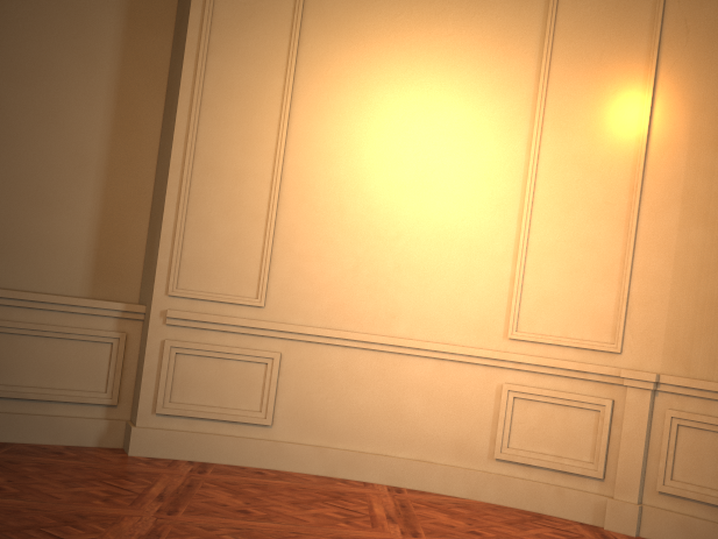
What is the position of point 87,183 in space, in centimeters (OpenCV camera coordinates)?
(-168, -53, 676)

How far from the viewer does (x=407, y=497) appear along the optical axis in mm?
5855

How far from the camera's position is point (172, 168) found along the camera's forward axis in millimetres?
6395

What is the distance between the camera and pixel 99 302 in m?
6.47

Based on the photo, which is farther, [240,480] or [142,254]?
[142,254]

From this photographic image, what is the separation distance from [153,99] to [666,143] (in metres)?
3.29

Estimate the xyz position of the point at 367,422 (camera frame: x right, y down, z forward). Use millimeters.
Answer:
(51, 926, 6284)

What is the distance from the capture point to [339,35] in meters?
6.45

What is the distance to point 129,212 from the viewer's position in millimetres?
6844

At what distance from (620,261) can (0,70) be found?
153 inches

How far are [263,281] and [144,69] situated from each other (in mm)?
1622

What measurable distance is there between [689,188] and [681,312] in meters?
0.68

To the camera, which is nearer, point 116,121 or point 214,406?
point 214,406

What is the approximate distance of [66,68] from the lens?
264 inches

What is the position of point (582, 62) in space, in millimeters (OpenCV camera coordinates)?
(1299, -1209, 5948)

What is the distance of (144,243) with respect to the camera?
22.6 ft

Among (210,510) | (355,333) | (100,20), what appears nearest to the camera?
(210,510)

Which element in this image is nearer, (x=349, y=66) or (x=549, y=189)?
(x=549, y=189)

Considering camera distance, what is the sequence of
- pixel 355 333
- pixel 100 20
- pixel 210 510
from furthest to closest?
pixel 100 20 → pixel 355 333 → pixel 210 510

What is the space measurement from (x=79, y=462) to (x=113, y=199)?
176 centimetres

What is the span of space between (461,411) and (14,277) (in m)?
2.85

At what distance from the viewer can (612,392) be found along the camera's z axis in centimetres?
562

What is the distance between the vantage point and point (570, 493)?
224 inches
